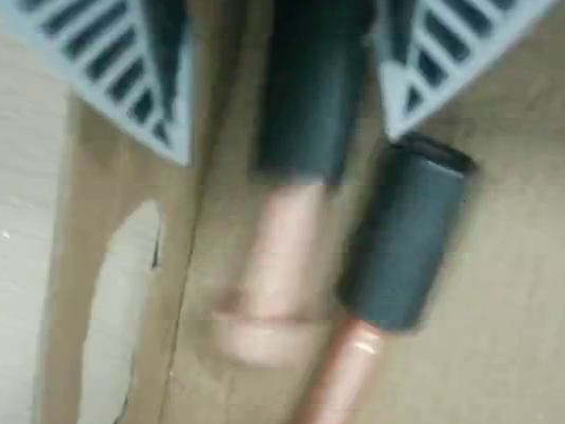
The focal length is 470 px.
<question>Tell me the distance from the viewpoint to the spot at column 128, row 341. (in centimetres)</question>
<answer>It's about 15.5 cm away.</answer>
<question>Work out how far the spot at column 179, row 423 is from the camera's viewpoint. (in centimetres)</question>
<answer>About 14.8 cm from the camera.</answer>
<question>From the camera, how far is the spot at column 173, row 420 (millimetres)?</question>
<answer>That's 148 mm.</answer>
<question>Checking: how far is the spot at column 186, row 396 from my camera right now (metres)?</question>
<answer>It's roughly 0.148 m from the lens.</answer>
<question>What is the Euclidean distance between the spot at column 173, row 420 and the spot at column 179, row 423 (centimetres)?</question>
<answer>About 0.2 cm, straight-line.</answer>
